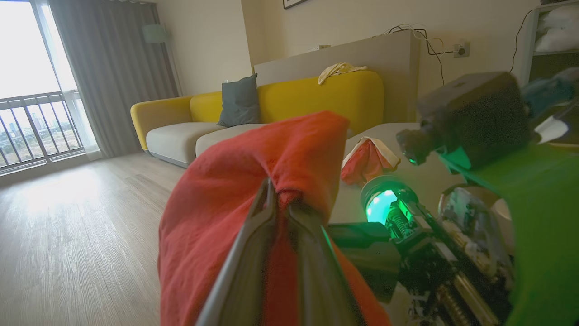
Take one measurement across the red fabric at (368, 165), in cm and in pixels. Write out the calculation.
Physical size ≈ 10.9 cm
Edge pixels: (349, 184), (381, 154)
Size in the image = sqrt((381 - 349)^2 + (184 - 154)^2) = 44 px
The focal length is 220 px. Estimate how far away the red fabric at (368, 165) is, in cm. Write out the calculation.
Depth = focal length * physical size / size in the image = 220 * 10.9 / 44 = 54.5 cm
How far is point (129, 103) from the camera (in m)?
3.052
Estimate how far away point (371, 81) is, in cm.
133.2
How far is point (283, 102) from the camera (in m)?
1.720
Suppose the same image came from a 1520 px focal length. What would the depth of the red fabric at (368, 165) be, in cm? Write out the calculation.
Depth = focal length * physical size / size in the image = 1520 * 10.9 / 44 = 376.5 cm
